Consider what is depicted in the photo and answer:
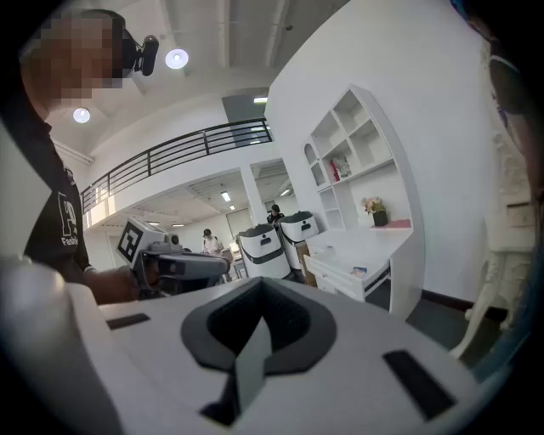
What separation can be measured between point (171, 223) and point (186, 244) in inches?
48.86

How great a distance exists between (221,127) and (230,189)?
6.420 ft

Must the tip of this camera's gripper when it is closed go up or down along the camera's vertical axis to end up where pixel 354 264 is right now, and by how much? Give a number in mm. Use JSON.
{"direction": "down", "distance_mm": 289}

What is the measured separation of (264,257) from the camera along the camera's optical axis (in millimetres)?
1716

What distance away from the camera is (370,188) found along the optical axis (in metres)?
1.06

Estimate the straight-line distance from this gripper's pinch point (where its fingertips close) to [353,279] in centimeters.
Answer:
65.6

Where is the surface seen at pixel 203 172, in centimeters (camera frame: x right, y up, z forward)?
(-132.5, 91.4, 243.2)

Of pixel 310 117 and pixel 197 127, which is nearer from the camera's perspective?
pixel 310 117

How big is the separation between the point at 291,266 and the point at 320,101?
2358 mm

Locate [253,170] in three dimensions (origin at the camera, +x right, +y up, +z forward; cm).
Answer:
(-37.8, 126.9, 337.0)

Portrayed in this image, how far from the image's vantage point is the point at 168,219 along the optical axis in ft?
15.56

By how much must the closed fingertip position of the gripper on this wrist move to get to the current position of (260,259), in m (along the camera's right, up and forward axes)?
(-0.090, -0.528, 1.596)

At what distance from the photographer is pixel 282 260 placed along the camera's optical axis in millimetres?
1873

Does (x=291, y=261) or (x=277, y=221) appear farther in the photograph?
(x=277, y=221)

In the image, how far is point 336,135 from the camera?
122.0 centimetres

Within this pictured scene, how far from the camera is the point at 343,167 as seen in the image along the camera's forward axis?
1.21m

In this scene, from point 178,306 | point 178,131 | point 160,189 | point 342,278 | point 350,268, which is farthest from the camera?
point 178,131

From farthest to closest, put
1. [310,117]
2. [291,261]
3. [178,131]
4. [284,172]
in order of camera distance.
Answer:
[284,172] → [178,131] → [291,261] → [310,117]

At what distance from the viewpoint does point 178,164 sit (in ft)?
7.71

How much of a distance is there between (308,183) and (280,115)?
153.3 cm

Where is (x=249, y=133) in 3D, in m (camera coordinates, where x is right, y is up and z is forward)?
(-0.460, 2.114, 2.923)

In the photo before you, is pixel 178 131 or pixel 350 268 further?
pixel 178 131

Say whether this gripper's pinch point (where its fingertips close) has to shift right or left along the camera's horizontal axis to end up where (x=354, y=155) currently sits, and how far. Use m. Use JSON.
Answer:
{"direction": "right", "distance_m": 0.724}

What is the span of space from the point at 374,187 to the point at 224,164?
8.474ft

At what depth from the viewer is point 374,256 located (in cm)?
65.0

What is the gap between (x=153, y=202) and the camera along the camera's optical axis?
2987 millimetres

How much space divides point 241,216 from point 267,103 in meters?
4.67
